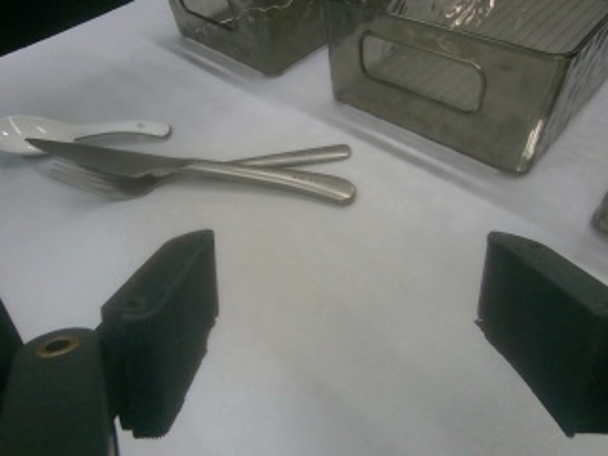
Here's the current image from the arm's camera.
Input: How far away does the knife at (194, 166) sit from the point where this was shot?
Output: Approximately 270 mm
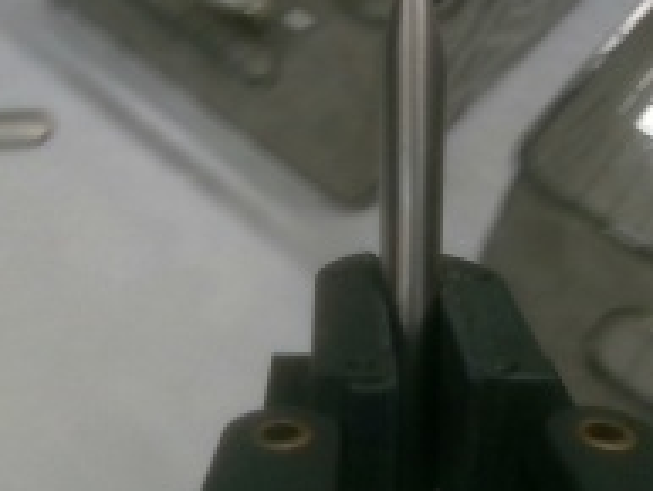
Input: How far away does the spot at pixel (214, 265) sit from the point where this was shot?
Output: Approximately 219 mm
